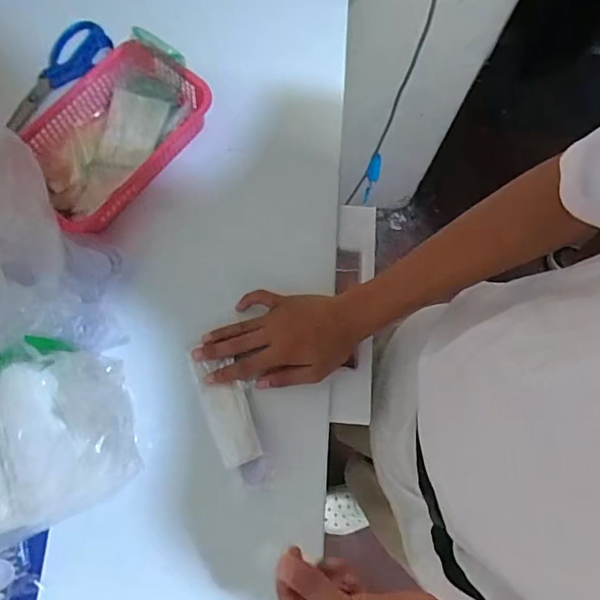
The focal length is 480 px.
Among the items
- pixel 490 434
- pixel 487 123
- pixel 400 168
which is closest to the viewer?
pixel 490 434

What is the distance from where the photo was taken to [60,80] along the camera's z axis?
1.943 feet

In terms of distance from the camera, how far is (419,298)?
0.475 m

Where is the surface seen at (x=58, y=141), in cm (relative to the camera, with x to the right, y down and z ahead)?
(-27.1, -17.8, 53.9)

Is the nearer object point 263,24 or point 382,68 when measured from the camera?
point 263,24

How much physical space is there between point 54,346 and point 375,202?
1130 mm

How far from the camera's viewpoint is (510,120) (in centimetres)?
150.5

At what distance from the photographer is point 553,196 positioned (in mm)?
406

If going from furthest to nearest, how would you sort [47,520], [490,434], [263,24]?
[263,24], [47,520], [490,434]

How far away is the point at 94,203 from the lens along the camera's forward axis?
0.560 m

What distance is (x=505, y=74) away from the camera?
1.357 meters

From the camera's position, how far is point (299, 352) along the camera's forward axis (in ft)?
1.632

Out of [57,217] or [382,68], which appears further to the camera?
[382,68]

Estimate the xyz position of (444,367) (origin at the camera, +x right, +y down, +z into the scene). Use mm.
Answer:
(129, 60, 429)

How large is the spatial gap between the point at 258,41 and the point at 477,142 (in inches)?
41.43

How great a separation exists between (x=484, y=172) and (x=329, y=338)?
4.616 feet

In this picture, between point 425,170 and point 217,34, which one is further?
point 425,170

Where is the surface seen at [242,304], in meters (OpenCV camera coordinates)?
(-0.063, 0.005, 0.530)

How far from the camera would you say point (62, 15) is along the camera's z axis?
727 millimetres

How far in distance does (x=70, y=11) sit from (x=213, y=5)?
0.218 metres

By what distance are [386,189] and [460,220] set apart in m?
0.946

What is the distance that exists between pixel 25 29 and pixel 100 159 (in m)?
0.376

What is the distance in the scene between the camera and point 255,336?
508 millimetres
